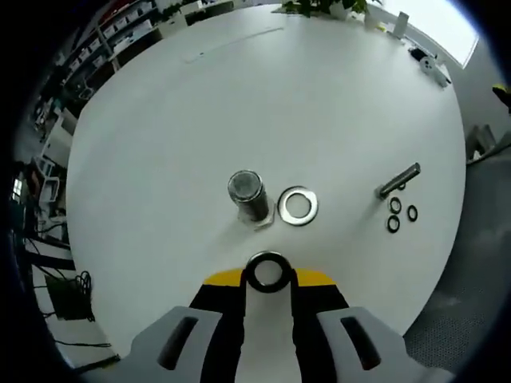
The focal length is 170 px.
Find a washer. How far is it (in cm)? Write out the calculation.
Location: (297, 221)
Opposite edges: (278, 205), (318, 205)
Span in pixels = 318 − 278 = 40 px
True span ≈ 3.7 cm
Distance = focal length × true span ÷ span in pixels = 170 × 3.7 ÷ 40 = 15.7 cm
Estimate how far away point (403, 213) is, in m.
0.139
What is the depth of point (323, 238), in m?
0.140
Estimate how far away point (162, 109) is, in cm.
21.0
